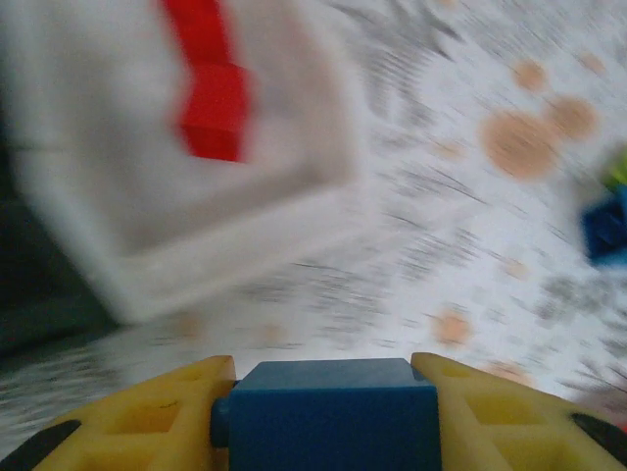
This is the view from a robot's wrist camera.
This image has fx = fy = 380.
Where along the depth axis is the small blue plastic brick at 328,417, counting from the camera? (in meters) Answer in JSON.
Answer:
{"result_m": 0.070}
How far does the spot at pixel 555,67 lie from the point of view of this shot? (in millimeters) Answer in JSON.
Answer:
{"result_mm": 249}
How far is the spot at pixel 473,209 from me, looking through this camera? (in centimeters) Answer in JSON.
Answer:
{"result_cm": 21.3}
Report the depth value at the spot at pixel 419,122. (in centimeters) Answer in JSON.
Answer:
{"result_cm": 23.1}
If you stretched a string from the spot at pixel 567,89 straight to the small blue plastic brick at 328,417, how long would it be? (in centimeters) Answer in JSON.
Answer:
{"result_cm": 26.7}
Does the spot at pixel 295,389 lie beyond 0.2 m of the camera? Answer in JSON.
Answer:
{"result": false}
